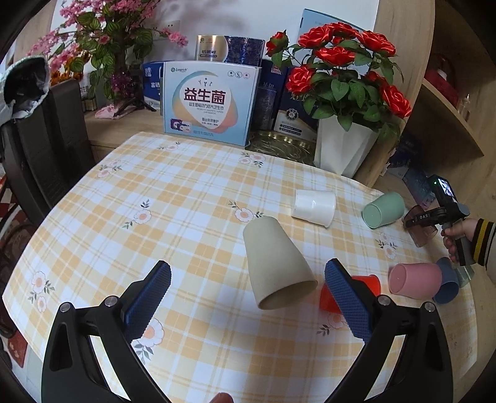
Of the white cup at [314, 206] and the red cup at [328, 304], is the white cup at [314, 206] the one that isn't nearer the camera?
yes
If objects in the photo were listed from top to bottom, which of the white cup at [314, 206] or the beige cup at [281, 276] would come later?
the beige cup
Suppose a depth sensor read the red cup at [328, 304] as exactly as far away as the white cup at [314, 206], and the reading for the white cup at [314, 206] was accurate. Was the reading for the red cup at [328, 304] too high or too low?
too high
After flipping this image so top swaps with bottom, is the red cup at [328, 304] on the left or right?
right
